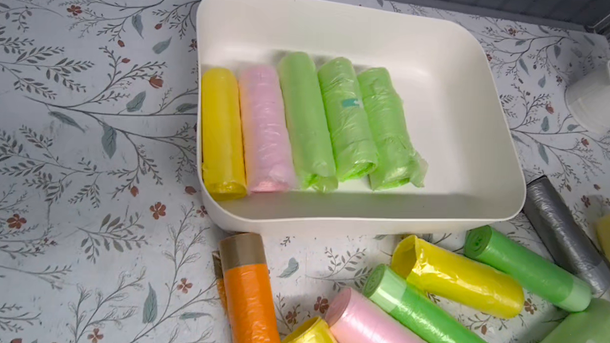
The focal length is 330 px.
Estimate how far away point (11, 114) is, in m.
0.341
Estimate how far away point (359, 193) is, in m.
0.405
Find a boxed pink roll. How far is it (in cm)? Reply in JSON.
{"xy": [267, 149], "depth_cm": 33.9}
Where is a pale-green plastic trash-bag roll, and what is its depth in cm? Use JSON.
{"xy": [403, 168], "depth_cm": 37.2}
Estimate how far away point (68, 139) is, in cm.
34.8
